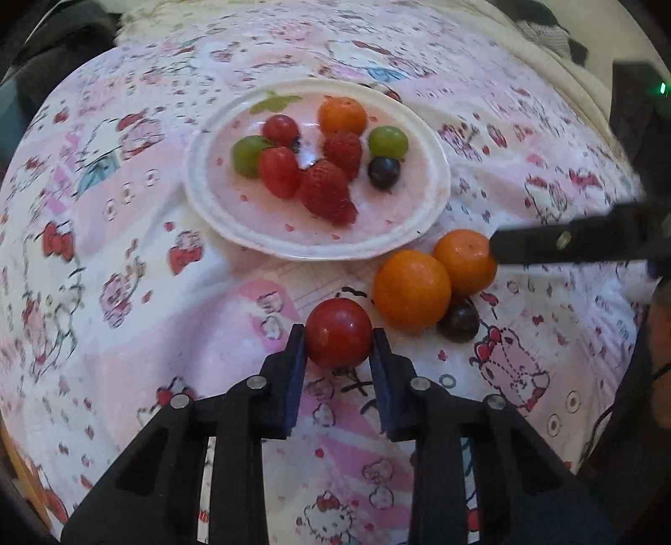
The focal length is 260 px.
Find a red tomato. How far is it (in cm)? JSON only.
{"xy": [339, 330], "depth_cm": 10.4}
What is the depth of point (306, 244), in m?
0.151
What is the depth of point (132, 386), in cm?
9.3
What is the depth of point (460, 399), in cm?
7.0
